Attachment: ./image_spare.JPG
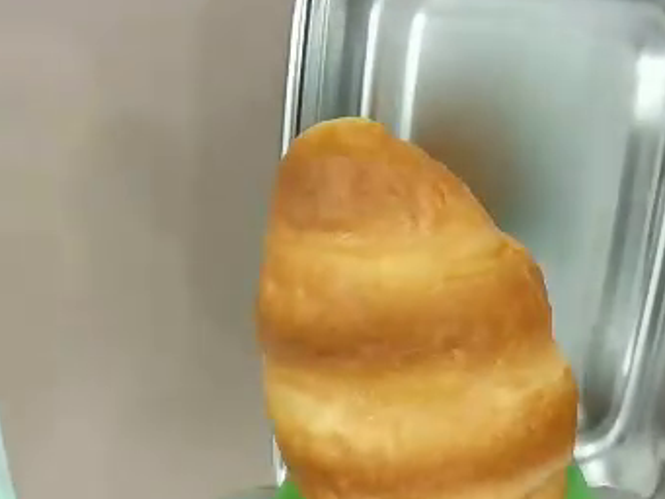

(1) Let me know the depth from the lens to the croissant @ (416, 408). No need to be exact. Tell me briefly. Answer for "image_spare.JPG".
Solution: About 10 cm.
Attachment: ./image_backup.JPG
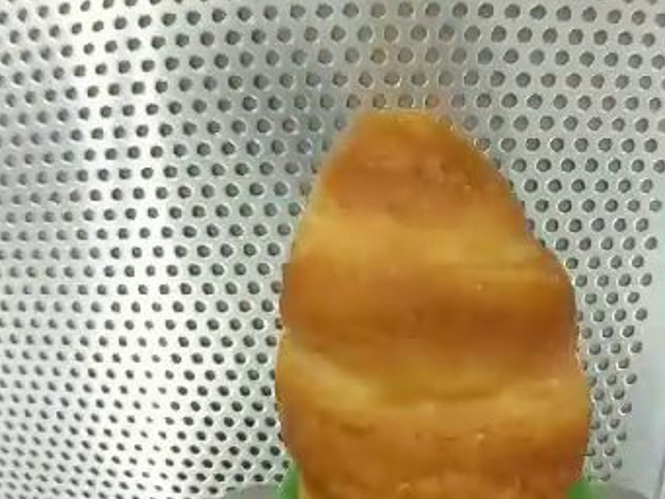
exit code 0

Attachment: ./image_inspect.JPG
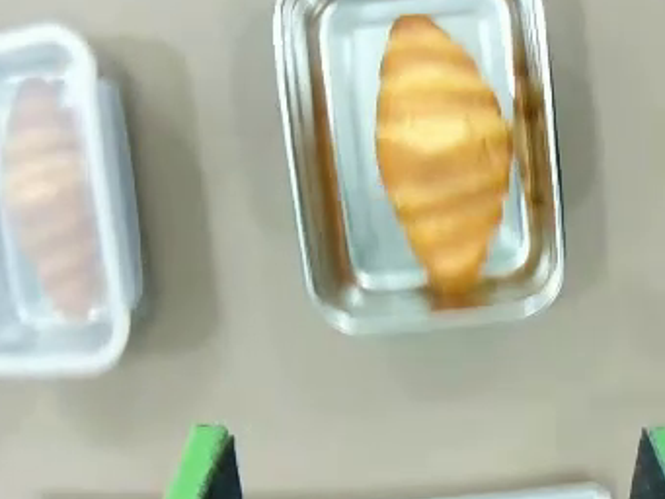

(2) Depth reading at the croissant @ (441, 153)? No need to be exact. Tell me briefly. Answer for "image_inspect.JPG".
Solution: Roughly 33 cm from the viewpoint.
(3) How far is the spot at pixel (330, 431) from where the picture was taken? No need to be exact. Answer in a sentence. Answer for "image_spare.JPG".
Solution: The spot at pixel (330, 431) sits about 10 cm away.
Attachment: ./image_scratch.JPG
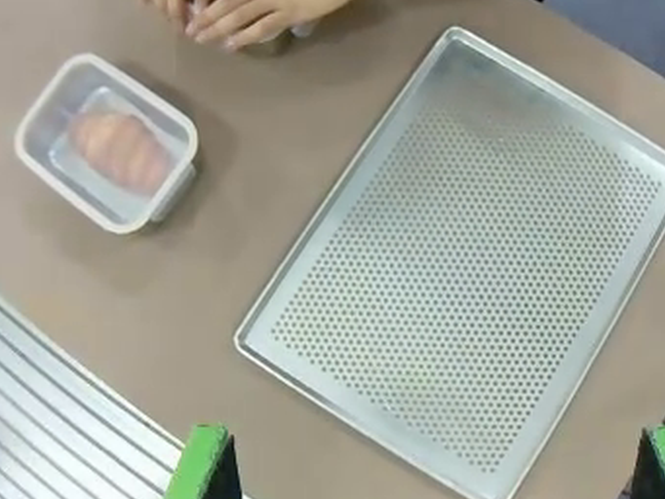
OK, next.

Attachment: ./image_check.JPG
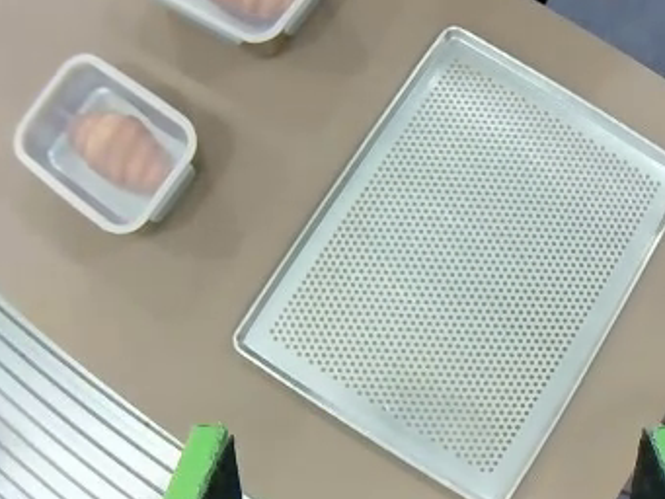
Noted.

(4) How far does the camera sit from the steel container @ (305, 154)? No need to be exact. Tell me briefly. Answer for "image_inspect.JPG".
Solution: 35 cm from the camera.
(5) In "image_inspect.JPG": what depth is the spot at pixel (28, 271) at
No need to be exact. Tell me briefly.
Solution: Estimated at 44 cm.
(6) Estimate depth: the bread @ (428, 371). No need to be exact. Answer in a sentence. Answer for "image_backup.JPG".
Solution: I'd say 9 cm.
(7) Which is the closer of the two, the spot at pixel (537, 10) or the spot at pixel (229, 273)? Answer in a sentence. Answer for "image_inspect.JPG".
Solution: The nearer one is the spot at pixel (537, 10).
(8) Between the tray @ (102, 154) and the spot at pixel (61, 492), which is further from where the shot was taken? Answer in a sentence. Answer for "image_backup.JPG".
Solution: The spot at pixel (61, 492) is more distant.
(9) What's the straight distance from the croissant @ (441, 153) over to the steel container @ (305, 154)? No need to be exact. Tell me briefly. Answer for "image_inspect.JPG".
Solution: Around 7 cm.
